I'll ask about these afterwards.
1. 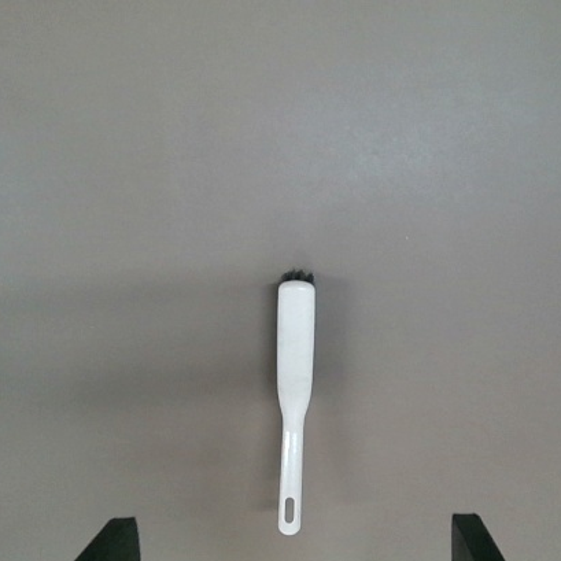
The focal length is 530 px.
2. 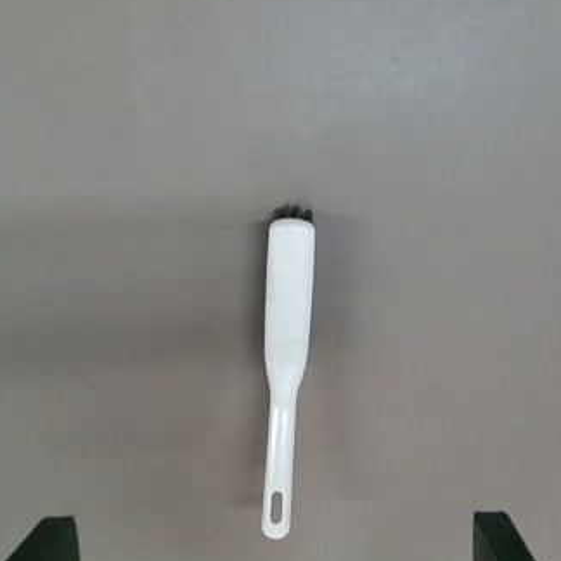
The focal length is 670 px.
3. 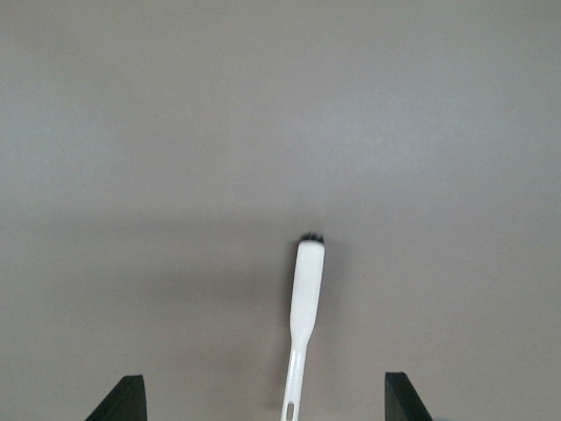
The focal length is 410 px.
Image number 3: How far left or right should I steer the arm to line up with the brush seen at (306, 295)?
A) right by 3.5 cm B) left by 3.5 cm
A)
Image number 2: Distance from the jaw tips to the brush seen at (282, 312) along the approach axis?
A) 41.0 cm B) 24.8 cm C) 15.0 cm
A)
